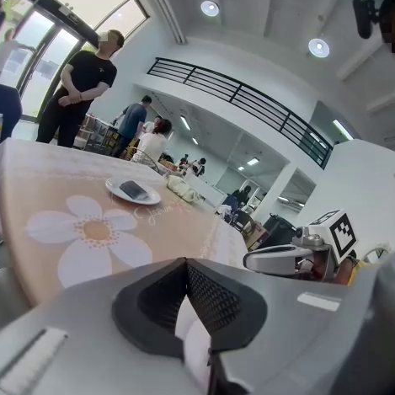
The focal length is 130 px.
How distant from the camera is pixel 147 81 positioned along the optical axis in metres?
3.107

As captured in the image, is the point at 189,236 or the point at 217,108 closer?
the point at 189,236

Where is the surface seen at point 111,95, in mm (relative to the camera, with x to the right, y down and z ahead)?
(-2449, -3027, 2628)

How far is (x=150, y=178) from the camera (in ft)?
1.837

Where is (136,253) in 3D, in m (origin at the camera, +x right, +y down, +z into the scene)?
(-0.090, 0.085, 0.168)

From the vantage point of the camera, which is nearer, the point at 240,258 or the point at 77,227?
the point at 77,227

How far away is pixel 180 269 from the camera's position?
0.306 feet

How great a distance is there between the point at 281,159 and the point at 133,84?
16.737 feet

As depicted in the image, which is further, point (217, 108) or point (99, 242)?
point (217, 108)

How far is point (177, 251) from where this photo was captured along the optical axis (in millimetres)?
235

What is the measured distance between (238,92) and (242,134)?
46.11 inches

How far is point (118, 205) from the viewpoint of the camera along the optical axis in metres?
0.238

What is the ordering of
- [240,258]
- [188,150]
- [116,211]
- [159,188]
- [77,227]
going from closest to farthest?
[77,227], [116,211], [240,258], [159,188], [188,150]

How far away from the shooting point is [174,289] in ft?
0.267

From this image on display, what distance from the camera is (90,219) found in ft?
0.518

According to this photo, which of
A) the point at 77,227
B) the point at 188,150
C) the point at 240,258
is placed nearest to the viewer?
the point at 77,227

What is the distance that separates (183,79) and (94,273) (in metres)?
4.795

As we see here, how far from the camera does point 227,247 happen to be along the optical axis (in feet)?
1.300

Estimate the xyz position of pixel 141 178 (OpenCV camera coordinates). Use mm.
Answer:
(-222, -75, 478)

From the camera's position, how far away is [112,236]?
0.164 m

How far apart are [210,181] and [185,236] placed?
4.938 m

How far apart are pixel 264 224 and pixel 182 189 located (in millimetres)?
2775

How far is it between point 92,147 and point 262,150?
15.241ft
